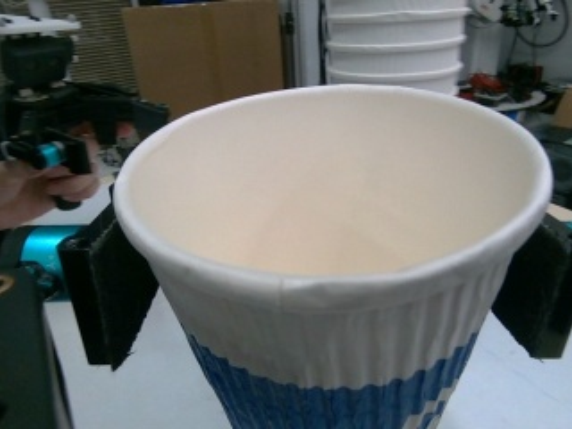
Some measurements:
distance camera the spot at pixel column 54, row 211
Approx. 51.7 cm.
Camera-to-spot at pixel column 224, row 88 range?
Approx. 191.5 cm.
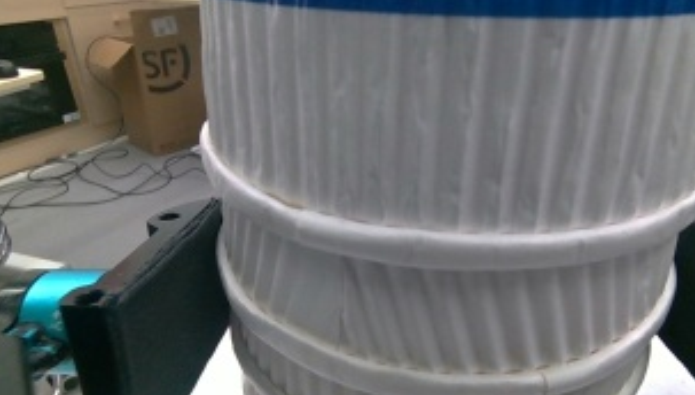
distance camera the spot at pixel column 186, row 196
Approx. 212.9 cm.
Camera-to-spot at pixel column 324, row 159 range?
Approx. 4.8 cm.
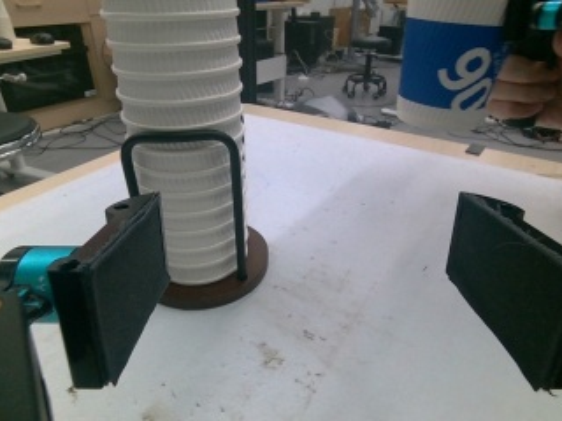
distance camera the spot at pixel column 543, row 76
Approx. 29.5 cm.
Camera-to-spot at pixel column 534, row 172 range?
Approx. 49.6 cm.
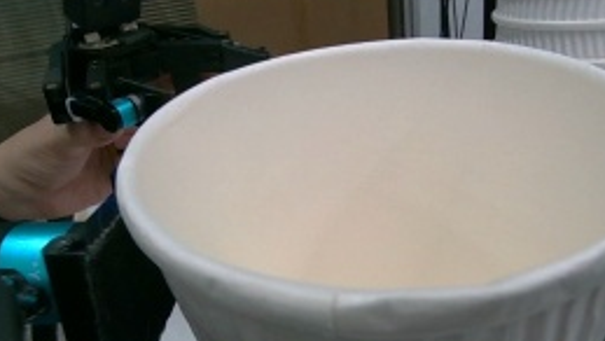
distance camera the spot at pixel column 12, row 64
Approx. 218.6 cm.
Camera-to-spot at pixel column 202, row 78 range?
Approx. 34.2 cm.
